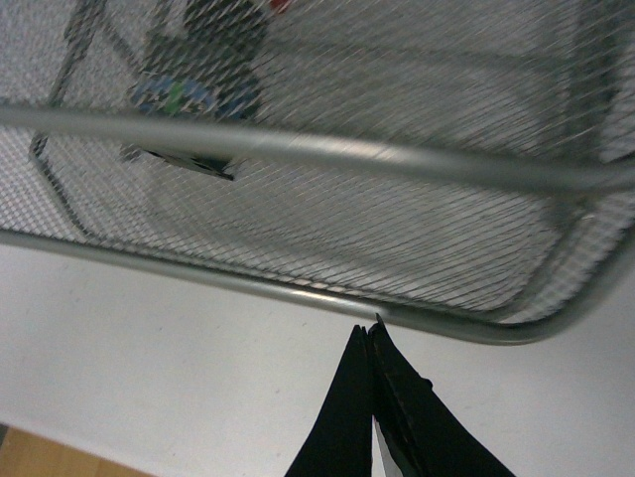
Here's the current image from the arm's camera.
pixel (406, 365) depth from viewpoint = 8.3 centimetres
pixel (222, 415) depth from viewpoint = 21.9 centimetres
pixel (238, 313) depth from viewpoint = 22.8 centimetres
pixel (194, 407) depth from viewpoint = 22.2 centimetres
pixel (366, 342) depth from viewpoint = 9.1 centimetres
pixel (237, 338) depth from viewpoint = 22.5 centimetres
